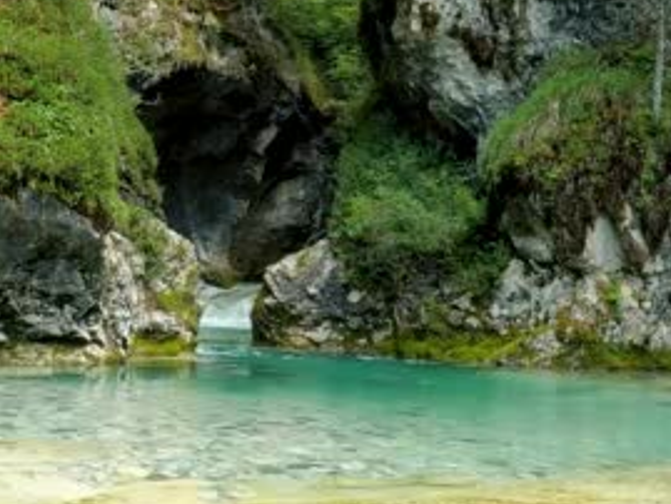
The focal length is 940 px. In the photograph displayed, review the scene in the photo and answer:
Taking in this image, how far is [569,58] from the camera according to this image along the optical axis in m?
18.5

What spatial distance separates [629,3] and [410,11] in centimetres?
421

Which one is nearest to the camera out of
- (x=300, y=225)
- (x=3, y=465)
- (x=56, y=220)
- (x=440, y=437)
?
(x=3, y=465)

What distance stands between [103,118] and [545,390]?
6799 millimetres

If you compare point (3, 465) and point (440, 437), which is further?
point (440, 437)

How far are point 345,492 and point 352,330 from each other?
550 inches

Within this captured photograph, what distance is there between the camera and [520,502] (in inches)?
190

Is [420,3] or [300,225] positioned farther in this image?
[300,225]

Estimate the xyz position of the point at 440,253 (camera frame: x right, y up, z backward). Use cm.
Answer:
(198, -2, -1841)

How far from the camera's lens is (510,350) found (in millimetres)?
16657

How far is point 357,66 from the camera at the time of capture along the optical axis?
25766 mm

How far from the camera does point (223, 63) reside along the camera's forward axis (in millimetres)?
24916

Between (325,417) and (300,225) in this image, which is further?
(300,225)

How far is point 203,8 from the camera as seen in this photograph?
24605mm

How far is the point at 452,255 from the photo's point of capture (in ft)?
60.3

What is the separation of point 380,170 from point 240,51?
20.9ft

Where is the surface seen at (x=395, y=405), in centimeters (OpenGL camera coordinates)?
(58, -152, -952)

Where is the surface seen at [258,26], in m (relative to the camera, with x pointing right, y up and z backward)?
(-2.19, 6.36, -26.30)

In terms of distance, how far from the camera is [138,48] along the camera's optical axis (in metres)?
22.6

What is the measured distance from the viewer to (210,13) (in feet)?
81.6

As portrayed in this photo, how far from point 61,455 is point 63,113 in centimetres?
749

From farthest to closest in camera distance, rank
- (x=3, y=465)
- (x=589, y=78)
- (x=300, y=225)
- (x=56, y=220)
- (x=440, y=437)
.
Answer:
(x=300, y=225) → (x=589, y=78) → (x=56, y=220) → (x=440, y=437) → (x=3, y=465)

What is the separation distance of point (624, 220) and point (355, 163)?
7595 millimetres
